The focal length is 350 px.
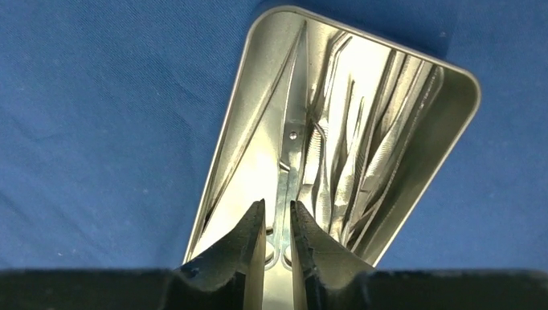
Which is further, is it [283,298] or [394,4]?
[283,298]

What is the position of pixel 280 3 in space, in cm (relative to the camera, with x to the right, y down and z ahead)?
(0.3, -5.5, 12.7)

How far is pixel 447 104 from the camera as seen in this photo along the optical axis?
14.4 centimetres

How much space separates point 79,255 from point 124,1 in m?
0.137

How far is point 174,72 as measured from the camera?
0.141 m

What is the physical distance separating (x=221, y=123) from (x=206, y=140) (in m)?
0.011

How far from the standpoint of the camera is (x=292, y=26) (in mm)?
134

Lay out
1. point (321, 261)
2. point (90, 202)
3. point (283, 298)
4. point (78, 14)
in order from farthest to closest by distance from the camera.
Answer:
1. point (283, 298)
2. point (90, 202)
3. point (78, 14)
4. point (321, 261)

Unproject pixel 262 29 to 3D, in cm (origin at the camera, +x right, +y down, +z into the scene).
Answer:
(-0.4, -4.8, 13.4)

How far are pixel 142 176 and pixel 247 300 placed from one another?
111 millimetres

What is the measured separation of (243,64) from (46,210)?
123mm

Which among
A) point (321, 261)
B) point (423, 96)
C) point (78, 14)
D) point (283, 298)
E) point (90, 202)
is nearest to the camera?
point (321, 261)

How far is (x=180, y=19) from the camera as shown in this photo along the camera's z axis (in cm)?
13.1

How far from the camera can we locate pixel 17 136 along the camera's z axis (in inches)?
5.96

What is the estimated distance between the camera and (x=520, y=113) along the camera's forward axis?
0.505 ft

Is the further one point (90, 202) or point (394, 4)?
point (90, 202)

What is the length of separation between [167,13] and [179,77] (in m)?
0.024

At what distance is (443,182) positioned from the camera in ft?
0.564

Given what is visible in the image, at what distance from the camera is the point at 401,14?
0.131 m

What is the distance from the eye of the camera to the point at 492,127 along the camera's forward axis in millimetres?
157

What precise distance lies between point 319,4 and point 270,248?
0.125m

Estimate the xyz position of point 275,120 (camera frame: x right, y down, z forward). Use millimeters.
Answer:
(1, -15, 154)

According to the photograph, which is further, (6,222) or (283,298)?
(283,298)
